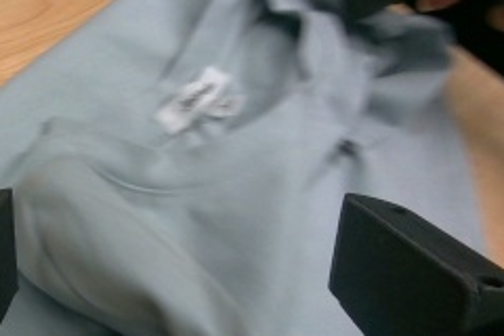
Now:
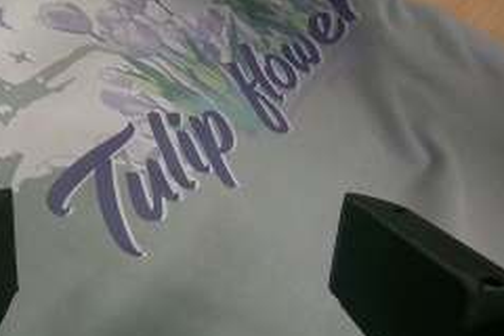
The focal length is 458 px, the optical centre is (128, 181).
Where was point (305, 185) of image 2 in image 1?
hidden
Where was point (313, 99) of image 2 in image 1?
hidden
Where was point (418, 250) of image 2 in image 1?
on the gripper
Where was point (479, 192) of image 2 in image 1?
out of view
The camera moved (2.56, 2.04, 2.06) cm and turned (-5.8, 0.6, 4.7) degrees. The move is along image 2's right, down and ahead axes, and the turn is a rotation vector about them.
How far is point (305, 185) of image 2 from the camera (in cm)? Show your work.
Same point in image 1: hidden, so can't triangulate
Depth by eye ≈ 17.9 cm
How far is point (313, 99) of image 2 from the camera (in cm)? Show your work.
Same point in image 1: hidden, so can't triangulate
Depth by eye ≈ 20.7 cm
